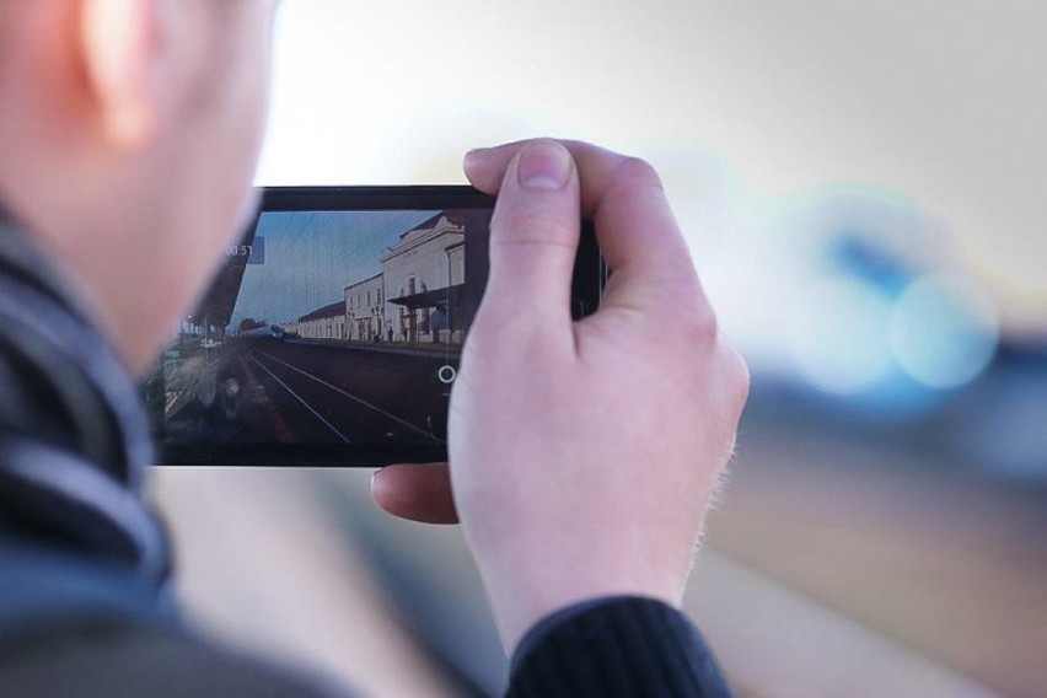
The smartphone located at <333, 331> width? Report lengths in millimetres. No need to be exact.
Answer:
74 millimetres
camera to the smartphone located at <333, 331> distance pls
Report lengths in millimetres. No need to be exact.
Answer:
400 millimetres
